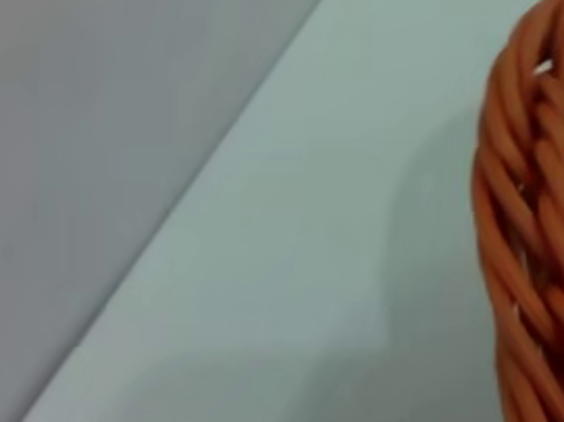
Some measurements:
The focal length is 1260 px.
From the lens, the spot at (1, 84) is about 243 millimeters away.
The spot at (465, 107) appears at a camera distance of 310 millimeters.
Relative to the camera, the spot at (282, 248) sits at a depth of 306 millimeters.
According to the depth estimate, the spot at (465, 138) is 306 millimeters from the camera.
